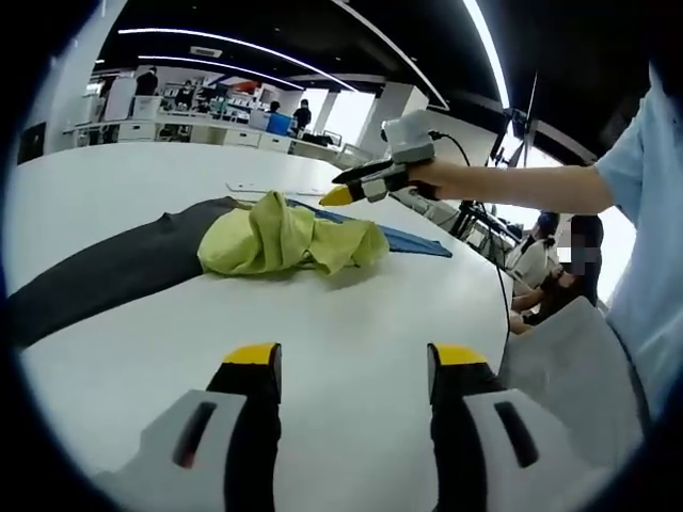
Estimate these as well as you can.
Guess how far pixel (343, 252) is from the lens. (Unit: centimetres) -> 29.6 cm.
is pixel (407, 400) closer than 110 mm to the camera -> no
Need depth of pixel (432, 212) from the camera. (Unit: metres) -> It's 2.545 m away.
